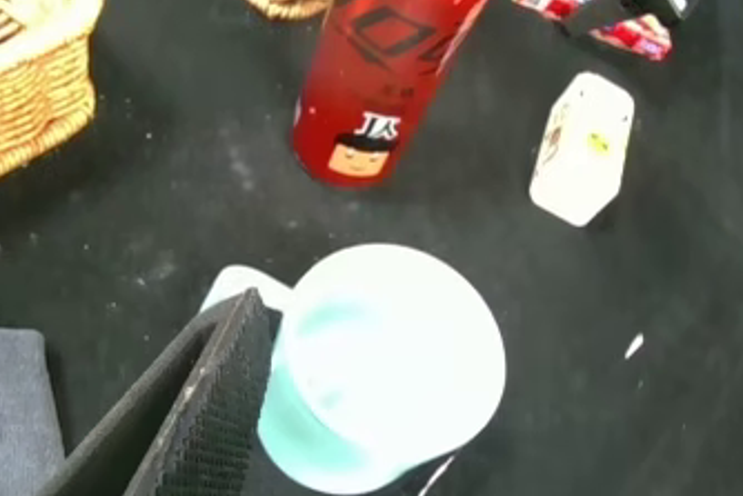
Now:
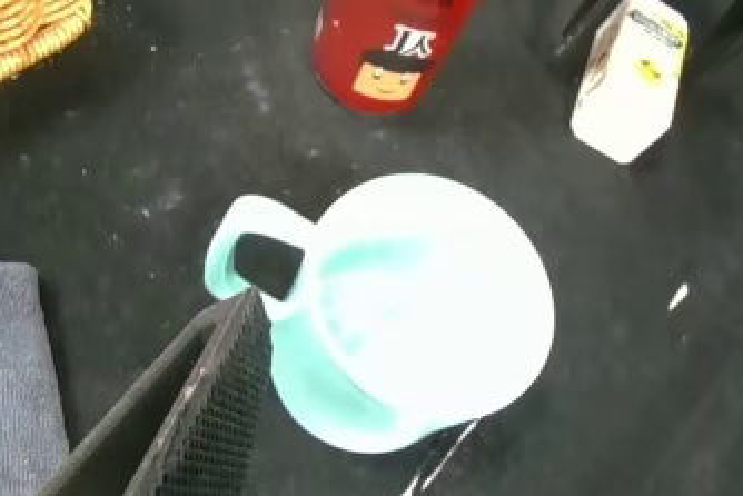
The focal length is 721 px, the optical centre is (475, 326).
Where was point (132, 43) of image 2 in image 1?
[129, 131]
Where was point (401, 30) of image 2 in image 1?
[369, 116]
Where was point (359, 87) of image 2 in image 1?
[333, 165]
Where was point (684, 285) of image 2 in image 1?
[639, 336]
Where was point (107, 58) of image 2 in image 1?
[107, 145]
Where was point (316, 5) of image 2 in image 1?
[295, 94]
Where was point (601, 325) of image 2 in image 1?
[562, 374]
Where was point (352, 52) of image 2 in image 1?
[326, 135]
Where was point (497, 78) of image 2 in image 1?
[460, 153]
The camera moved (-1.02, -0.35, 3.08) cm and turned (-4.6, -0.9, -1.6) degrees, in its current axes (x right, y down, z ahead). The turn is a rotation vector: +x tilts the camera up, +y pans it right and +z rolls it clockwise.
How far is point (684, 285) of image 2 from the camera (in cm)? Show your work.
Match in image 1: (639, 336)
Lens distortion: small
Without the rotation = (639, 336) rotated by (4.6, 0.9, 1.6) degrees = (652, 283)
Disparity in x = 652 − 684 = -32 px
Pixels from centre = 652 − 475 = 177 px
Depth = (focal length × move right − pixels from centre × move ahead) / disparity = (721 × (-1.02) − 177 × 3.08) / (-32) = (-735.42 − 545.16) / (-32) = -1280.58 / (-32) = 40.0 cm
